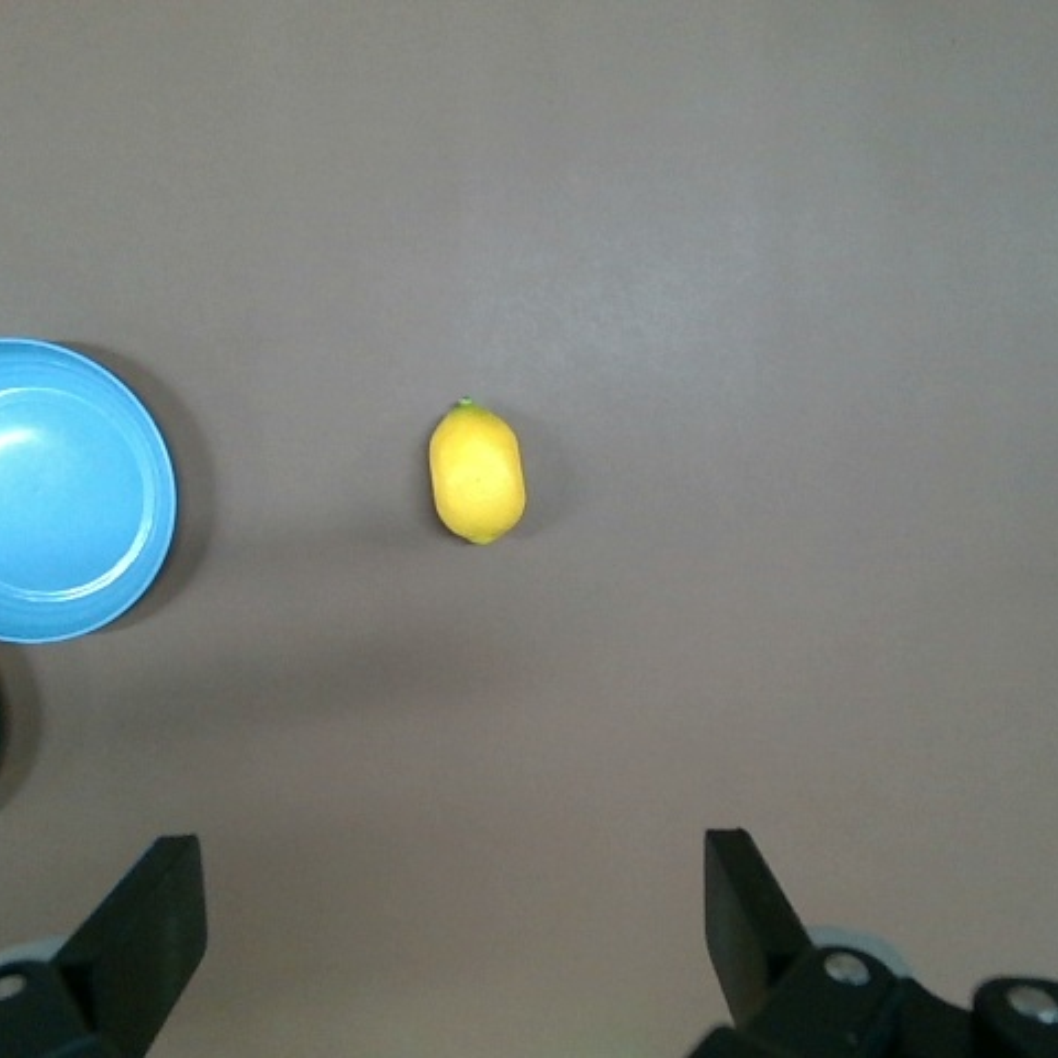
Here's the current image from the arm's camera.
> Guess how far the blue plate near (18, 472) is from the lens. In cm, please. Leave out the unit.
55.7
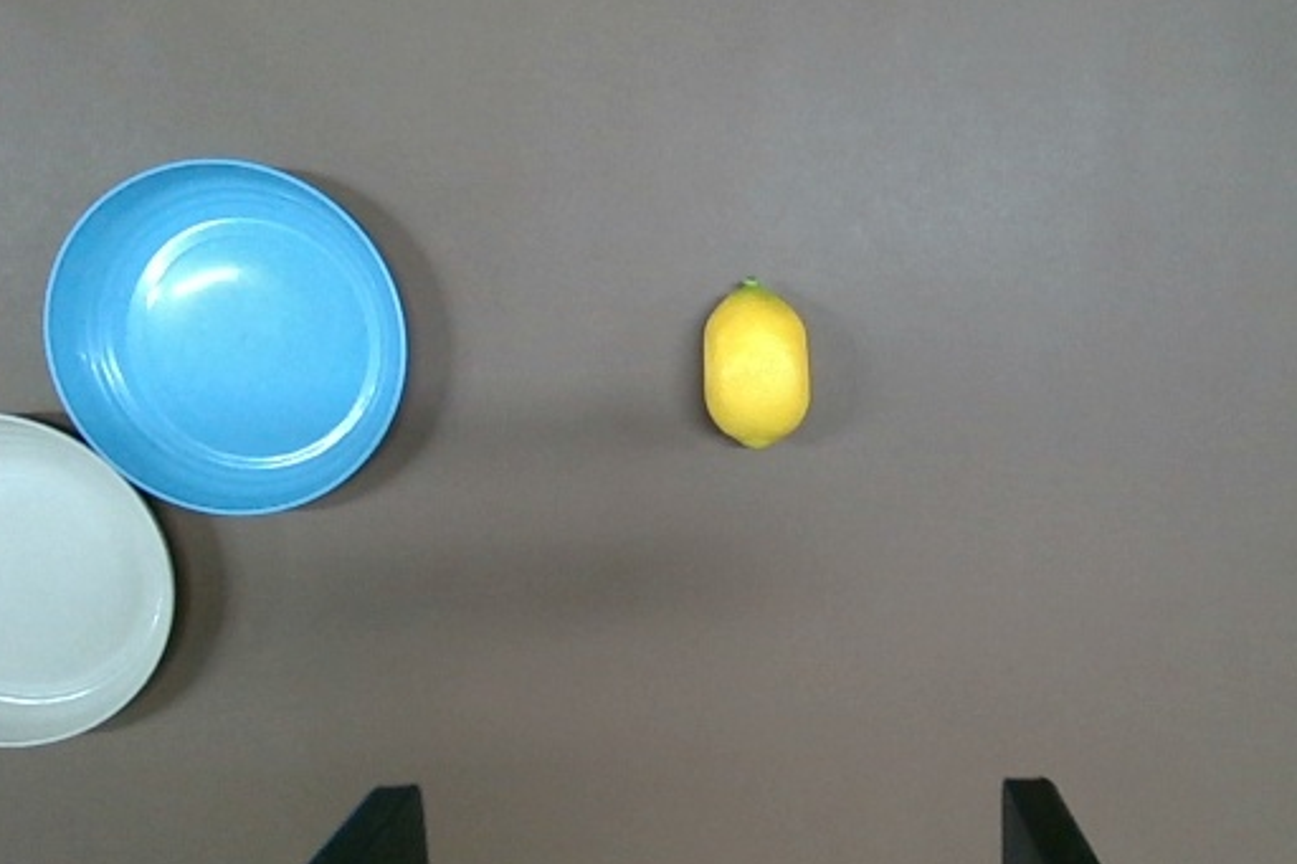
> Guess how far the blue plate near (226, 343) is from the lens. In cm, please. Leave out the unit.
55.3
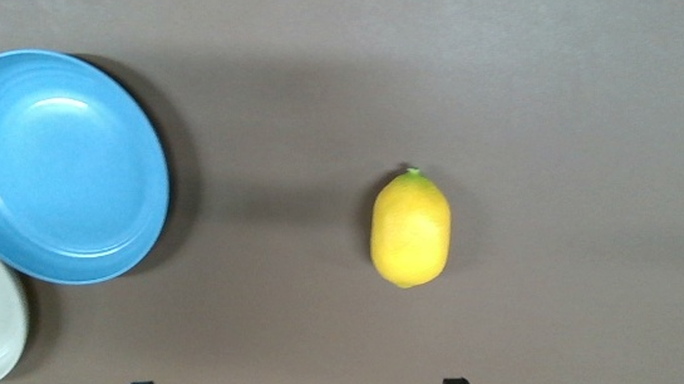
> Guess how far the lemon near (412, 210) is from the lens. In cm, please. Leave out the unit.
34.1
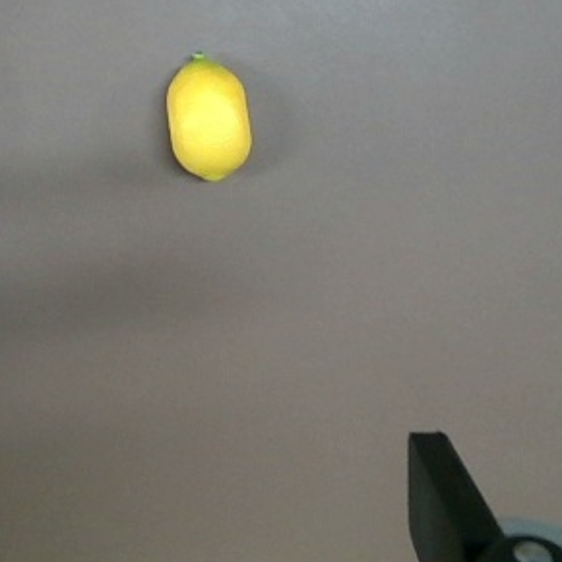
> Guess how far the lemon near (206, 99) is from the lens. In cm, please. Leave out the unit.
51.6
